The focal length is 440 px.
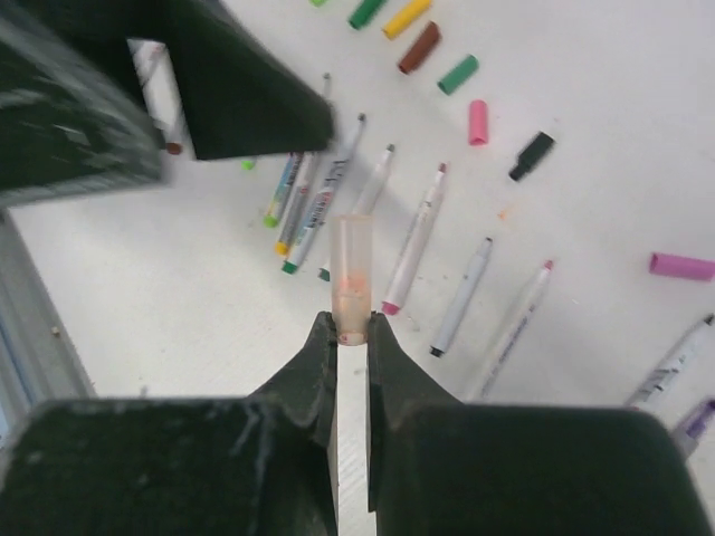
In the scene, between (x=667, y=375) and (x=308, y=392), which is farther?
(x=667, y=375)

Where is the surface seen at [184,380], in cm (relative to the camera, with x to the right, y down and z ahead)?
(-13.4, 8.4, 33.3)

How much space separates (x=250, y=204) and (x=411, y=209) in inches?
5.16

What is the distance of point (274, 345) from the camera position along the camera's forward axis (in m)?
0.318

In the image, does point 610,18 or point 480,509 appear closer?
point 480,509

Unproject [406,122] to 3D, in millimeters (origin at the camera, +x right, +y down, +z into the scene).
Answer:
(35, -112, 327)

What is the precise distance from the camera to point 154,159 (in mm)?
94

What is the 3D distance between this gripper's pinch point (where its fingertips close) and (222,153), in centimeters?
8.9

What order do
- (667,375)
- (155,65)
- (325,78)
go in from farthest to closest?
1. (155,65)
2. (325,78)
3. (667,375)

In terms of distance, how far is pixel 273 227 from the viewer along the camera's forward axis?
1.110ft

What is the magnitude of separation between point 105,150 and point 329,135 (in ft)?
0.243

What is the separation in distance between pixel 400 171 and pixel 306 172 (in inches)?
2.85

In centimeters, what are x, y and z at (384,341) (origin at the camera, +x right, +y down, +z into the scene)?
(0.7, 1.8, 11.5)

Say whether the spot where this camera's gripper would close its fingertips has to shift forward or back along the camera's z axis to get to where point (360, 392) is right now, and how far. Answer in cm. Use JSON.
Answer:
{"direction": "forward", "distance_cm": 14.4}

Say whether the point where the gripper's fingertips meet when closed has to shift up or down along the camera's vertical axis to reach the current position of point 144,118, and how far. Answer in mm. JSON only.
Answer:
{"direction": "up", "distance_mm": 51}

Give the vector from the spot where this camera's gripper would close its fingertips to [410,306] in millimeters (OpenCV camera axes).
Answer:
(36, 6, 146)

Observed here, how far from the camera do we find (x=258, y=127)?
6.38 inches

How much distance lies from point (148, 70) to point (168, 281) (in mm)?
214

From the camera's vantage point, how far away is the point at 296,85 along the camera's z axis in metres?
0.149

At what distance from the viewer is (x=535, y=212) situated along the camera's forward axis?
28.6cm

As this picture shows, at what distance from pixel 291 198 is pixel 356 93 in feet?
0.327

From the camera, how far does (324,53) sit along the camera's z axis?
1.189 feet

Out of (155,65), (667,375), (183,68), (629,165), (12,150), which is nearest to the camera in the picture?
(12,150)

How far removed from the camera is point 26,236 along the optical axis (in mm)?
416

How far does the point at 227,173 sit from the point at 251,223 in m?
0.054

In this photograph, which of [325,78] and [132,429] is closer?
[132,429]

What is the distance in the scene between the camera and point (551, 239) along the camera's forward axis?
27.9cm
